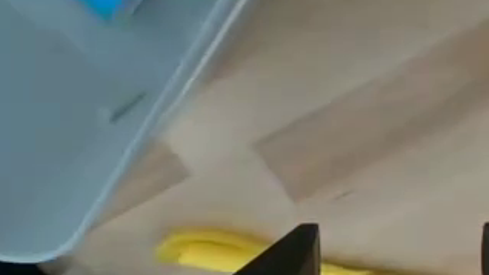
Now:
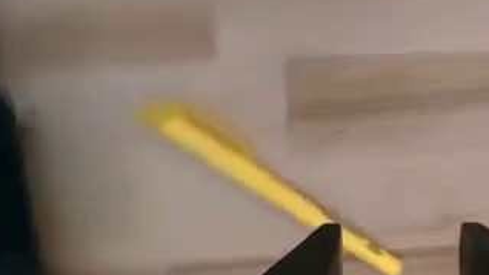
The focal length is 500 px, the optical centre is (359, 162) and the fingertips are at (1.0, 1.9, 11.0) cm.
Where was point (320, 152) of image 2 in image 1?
[338, 218]
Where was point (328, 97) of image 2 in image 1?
[318, 162]
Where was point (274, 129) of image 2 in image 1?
[283, 216]
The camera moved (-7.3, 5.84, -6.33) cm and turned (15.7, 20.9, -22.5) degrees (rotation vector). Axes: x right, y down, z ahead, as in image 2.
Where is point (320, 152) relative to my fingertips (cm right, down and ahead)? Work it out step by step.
Same point in image 1: (338, 218)
Lens distortion: small
With the camera's turn undone = (338, 218) rotated by (-15.7, -20.9, 22.5) degrees = (84, 321)
Shift in x = 84 - 320 = -236 px
Pixels from centre = 84 - 359 = -275 px
Depth = (focal length * move right - pixels from centre * move ahead) / shift = (500 * (-7.3) - (-275) * (-6.33)) / (-236) = (-3650 - 1740.75) / (-236) = -5390.75 / (-236) = 22.8 cm
Right of the camera = (x - centre x) * depth / focal length = (320 - 359) * 22.8 / 500 = -1.8 cm
Down from the camera = (y - centre y) * depth / focal length = (152 - 162) * 22.8 / 500 = -0.5 cm
From the fingertips = (right, down, depth) - fingertips = (-1.8, -0.5, 22.8) - (1.0, 1.9, 11.0) = (-2.8, -2.4, 11.8) cm
Between the fingers? no
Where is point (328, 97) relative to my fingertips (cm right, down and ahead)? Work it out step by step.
Same point in image 1: (318, 162)
Lens distortion: small
With the camera's turn undone = (318, 162) rotated by (-15.7, -20.9, 22.5) degrees = (93, 250)
Shift in x = 93 - 328 = -235 px
Pixels from centre = 93 - 359 = -266 px
Depth = (focal length * move right - pixels from centre * move ahead) / shift = (500 * (-7.3) - (-266) * (-6.33)) / (-235) = (-3650 - 1683.78) / (-235) = -5333.78 / (-235) = 22.7 cm
Right of the camera = (x - centre x) * depth / focal length = (328 - 359) * 22.7 / 500 = -1.4 cm
Down from the camera = (y - centre y) * depth / focal length = (97 - 162) * 22.7 / 500 = -3.0 cm
From the fingertips = (right, down, depth) - fingertips = (-1.4, -3.0, 22.7) - (1.0, 1.9, 11.0) = (-2.4, -4.9, 11.7) cm
Between the fingers? no
